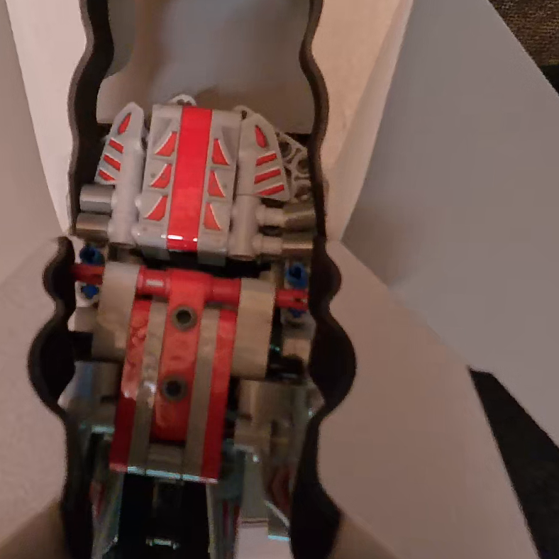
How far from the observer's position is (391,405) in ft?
0.291

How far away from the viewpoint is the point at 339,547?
0.070m

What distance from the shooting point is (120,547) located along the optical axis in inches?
5.51

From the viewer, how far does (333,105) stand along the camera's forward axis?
140 mm

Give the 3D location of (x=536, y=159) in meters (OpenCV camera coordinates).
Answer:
(0.093, -0.044, 0.236)

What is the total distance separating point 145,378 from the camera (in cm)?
12.5

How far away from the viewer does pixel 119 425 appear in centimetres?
12.3

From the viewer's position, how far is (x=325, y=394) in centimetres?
11.2

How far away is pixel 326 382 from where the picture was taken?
108mm

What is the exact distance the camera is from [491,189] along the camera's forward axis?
0.233m
